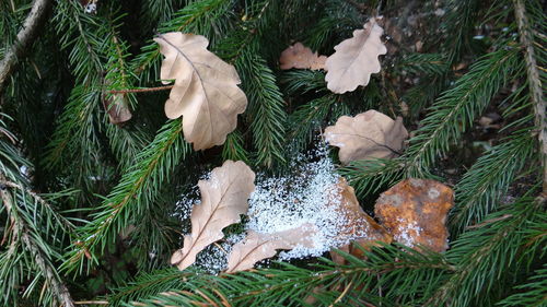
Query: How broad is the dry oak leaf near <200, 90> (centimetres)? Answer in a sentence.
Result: I'd put it at 5.7 cm.
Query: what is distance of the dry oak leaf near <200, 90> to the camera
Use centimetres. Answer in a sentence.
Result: I'd say 54.4 cm.
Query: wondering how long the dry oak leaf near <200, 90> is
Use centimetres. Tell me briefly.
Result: Approximately 9.0 cm.
